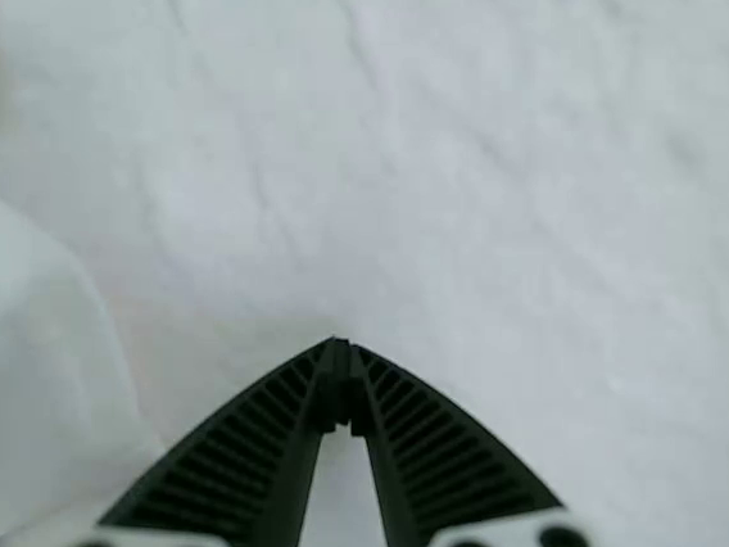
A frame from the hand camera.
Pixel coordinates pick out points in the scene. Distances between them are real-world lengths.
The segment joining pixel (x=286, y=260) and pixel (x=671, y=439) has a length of 96 mm.
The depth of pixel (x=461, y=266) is 129 mm.
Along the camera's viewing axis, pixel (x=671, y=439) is 129 mm out.
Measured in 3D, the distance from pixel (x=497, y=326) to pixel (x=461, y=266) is 16 mm.
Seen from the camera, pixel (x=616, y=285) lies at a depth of 126 mm.
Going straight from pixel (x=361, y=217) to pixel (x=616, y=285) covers 58 mm.
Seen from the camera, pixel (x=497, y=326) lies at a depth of 130 mm.
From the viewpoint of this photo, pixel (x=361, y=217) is 129 mm away.
